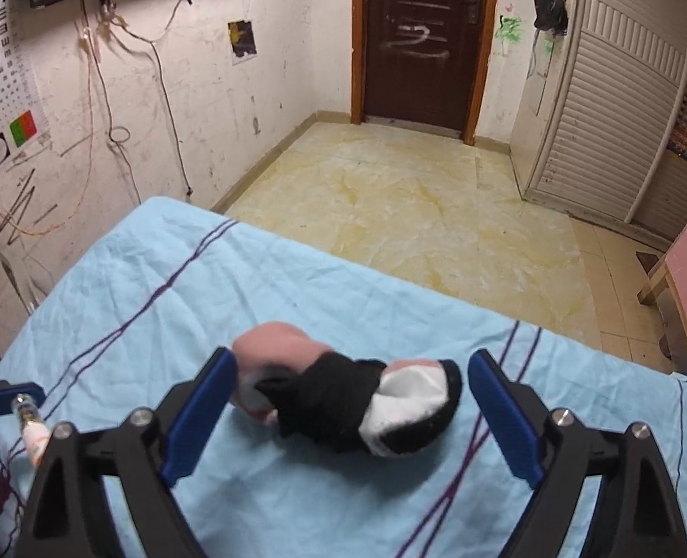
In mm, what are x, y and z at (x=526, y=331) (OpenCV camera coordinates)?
(107, 31, 160)

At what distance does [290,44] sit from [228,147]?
0.845 meters

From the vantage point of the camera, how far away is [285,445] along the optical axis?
12.6 cm

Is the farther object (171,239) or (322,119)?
(322,119)

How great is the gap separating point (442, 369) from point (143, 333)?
16.7 cm

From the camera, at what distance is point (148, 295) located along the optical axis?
180 millimetres

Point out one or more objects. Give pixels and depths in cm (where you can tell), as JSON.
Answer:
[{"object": "yellowish tiled floor", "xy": [423, 204], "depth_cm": 148.1}, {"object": "slatted wardrobe", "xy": [616, 119]}, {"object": "dark door", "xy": [423, 36], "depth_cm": 153.9}]

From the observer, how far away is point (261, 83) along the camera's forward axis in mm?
1403

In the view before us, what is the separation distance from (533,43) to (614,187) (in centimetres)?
95.7

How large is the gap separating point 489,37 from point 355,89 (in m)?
1.008

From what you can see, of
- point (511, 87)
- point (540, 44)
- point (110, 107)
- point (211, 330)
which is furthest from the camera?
point (511, 87)

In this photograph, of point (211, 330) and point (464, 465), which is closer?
point (464, 465)

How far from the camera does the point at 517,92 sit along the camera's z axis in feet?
5.115

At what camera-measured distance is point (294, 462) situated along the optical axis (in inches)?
4.78

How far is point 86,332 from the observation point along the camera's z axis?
158 mm

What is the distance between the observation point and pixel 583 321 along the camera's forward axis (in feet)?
3.338

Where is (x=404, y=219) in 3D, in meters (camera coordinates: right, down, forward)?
(0.280, -0.272, 1.407)

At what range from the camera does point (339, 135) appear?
199.1 centimetres
